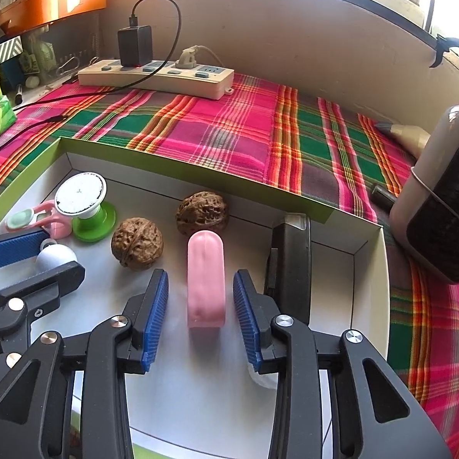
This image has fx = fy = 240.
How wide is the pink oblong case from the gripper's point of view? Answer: 0.7 inches
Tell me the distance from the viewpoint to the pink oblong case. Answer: 4.2 inches
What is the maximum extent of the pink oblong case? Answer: 1.9 inches
